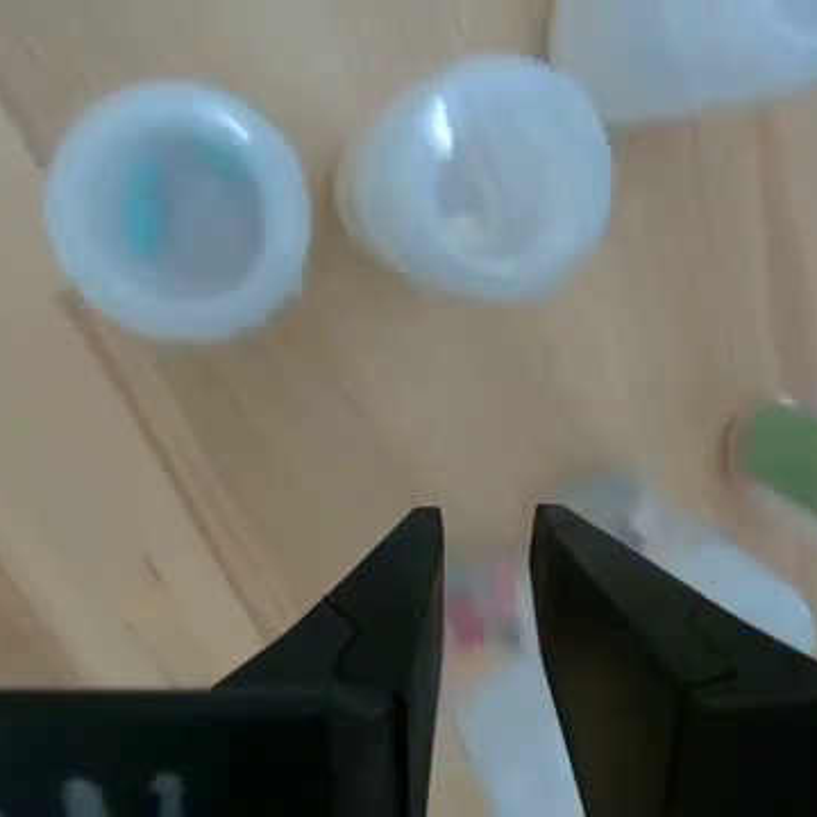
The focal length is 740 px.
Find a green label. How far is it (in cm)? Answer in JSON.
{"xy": [781, 450], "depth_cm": 32.0}
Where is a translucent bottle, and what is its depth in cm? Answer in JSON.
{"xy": [175, 200], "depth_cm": 14.2}
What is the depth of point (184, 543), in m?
0.314
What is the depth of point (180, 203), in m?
0.142
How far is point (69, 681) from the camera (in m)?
0.319
